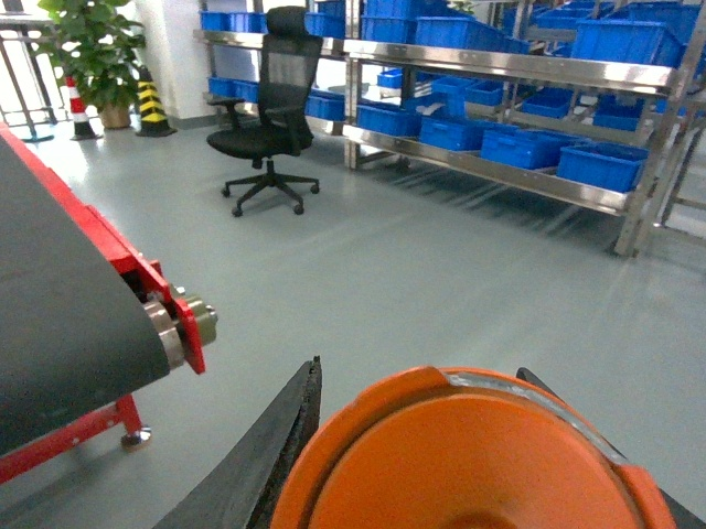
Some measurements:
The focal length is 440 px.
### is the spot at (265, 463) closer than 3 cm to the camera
no

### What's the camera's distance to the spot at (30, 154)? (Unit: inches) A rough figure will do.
37 in

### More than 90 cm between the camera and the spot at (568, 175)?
yes

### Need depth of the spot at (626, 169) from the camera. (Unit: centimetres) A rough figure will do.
208 cm

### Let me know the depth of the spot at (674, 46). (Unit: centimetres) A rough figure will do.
197 cm

